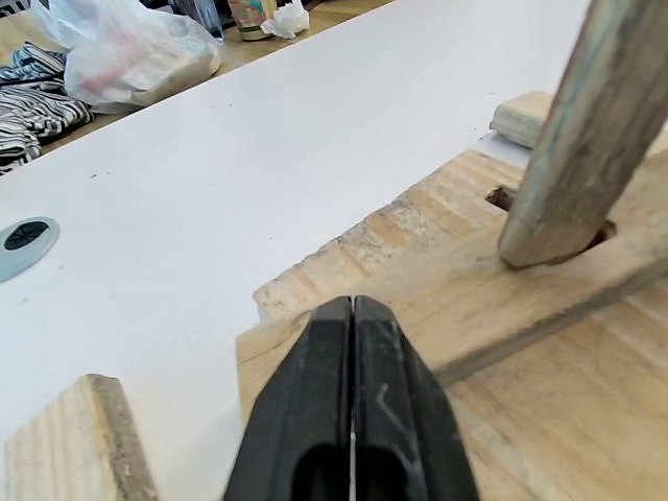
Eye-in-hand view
What is the depth value of the spot at x=17, y=436? 120 mm
What is the depth value of the spot at x=381, y=348? 68 mm
What is the depth value of the spot at x=626, y=75? 70 mm
What is the depth value of the spot at x=538, y=452? 87 mm
